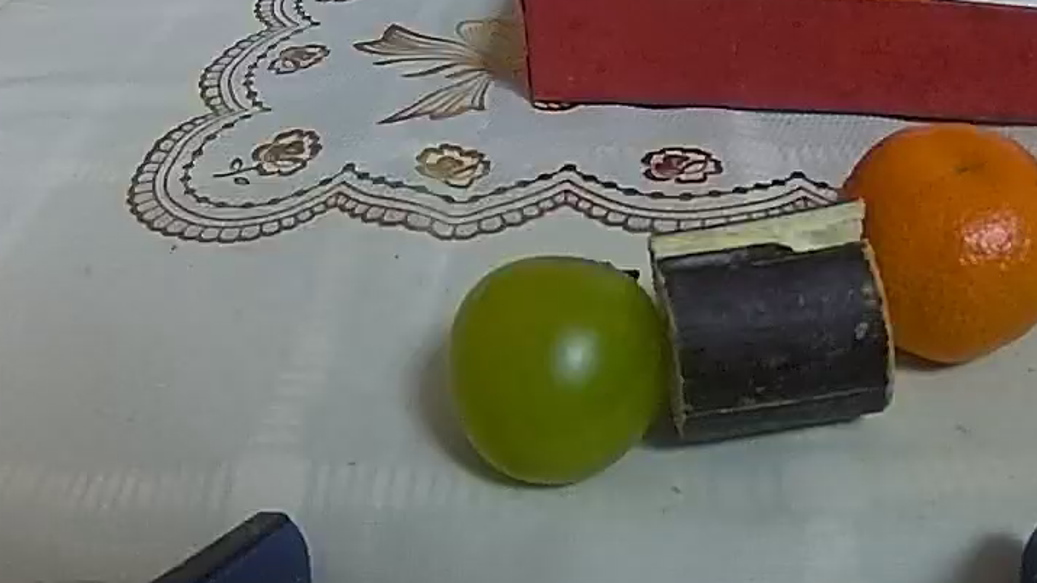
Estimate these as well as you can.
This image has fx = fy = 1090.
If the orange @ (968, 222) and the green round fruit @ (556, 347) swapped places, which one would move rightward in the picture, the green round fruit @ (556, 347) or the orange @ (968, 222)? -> The green round fruit.
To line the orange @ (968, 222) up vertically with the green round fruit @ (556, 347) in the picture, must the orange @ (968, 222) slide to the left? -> Yes.
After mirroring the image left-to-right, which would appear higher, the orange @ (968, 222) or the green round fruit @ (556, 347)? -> The orange.
